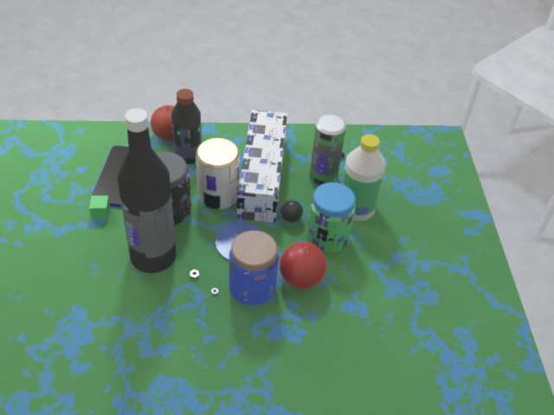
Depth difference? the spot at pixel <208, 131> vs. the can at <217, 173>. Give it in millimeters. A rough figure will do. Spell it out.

Two hundred twelve millimetres.

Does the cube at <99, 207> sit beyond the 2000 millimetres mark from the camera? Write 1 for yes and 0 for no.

0

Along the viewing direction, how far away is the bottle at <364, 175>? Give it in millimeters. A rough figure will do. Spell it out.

One thousand one hundred fifty millimetres.

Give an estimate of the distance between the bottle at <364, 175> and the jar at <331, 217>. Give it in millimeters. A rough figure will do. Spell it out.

Ninety-eight millimetres.

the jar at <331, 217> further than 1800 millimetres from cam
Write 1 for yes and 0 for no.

0

